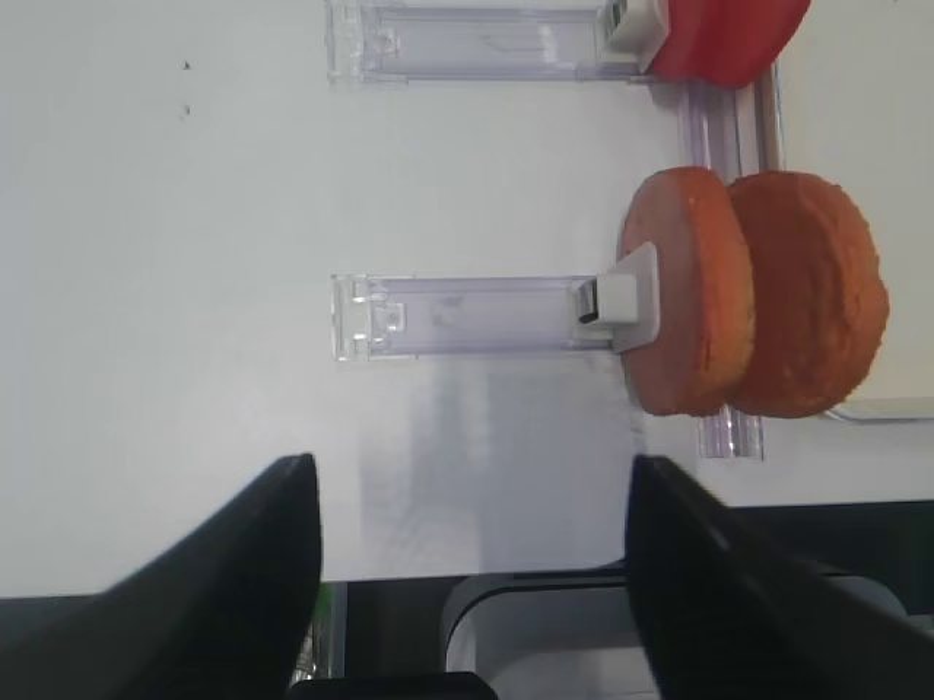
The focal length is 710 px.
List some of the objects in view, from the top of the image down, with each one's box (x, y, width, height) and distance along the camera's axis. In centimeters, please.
red plastic object: [651, 0, 159, 88], 28.6 cm
clear plastic rail: [325, 0, 319, 83], 33.1 cm
cream plastic tray: [776, 0, 158, 421], 35.0 cm
orange round sponge: [619, 168, 135, 248], 23.3 cm
orange round sponge: [730, 172, 159, 247], 24.0 cm
clear plastic rail: [333, 276, 278, 86], 31.7 cm

